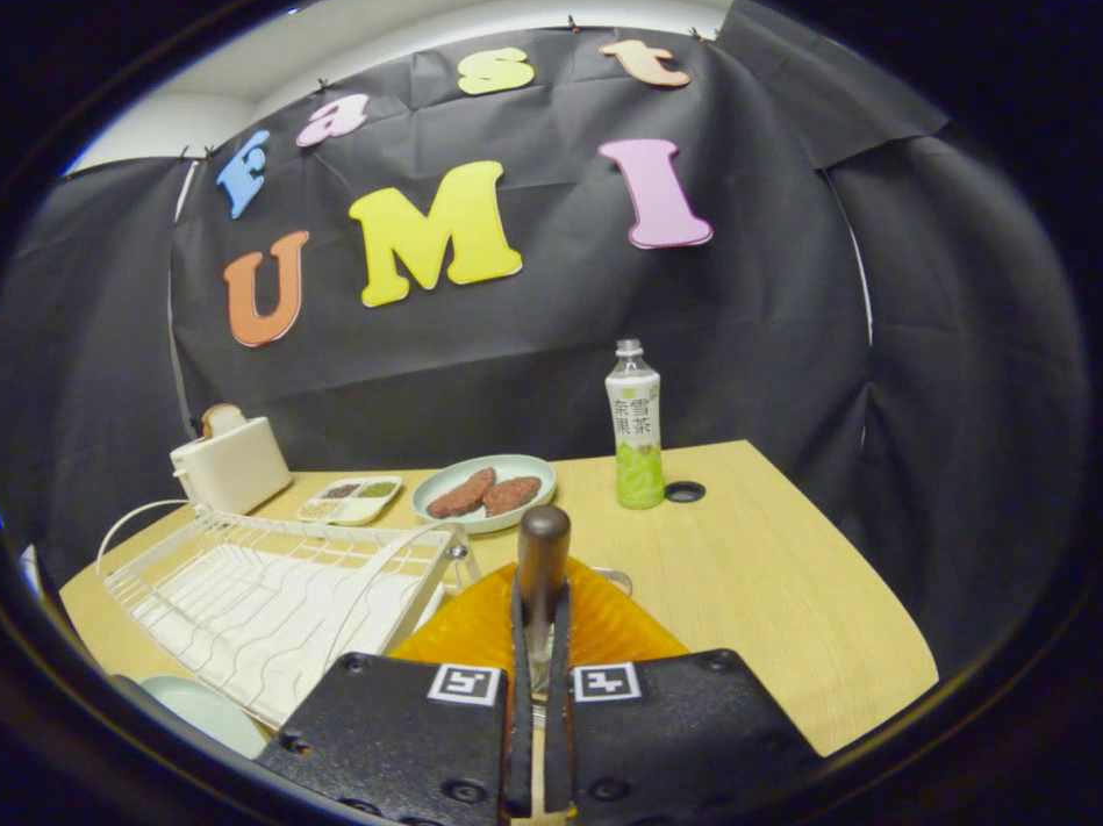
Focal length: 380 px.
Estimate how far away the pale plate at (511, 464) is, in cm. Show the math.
Physical size ≈ 19.9 cm
Edges: (414, 510), (555, 479)
Apparent size = sqrt((555 - 414)^2 + (510 - 479)^2) = 144 px
Depth = focal length * physical size / apparent size = 380 * 19.9 / 144 = 52.5 cm
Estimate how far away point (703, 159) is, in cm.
51.7
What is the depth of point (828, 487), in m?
0.633
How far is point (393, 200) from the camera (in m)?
0.625
